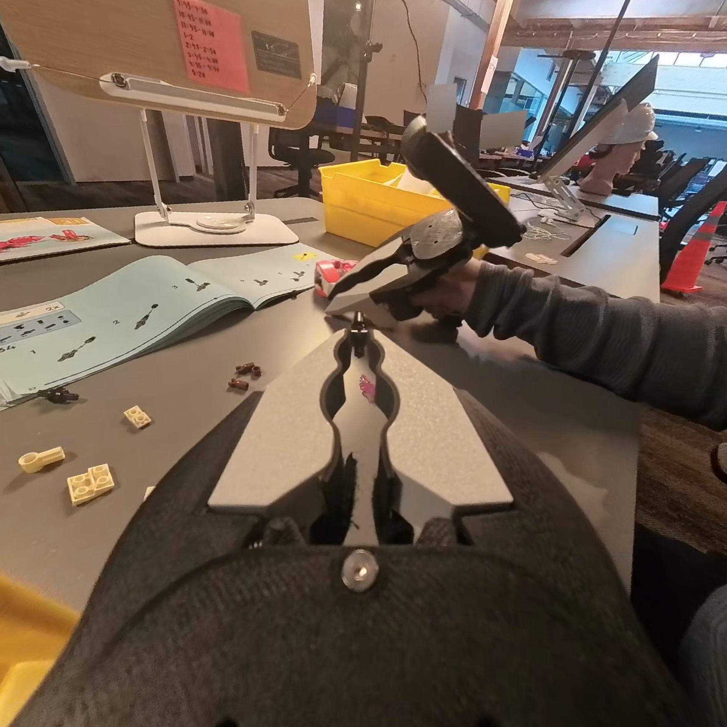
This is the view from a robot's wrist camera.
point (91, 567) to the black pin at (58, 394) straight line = 12 cm
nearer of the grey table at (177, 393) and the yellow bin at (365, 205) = the grey table
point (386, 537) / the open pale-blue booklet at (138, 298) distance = 29 cm
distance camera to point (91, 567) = 13 cm
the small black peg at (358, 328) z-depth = 14 cm
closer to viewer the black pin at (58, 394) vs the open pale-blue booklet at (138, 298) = the black pin
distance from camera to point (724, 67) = 420 cm
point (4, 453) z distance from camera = 17 cm
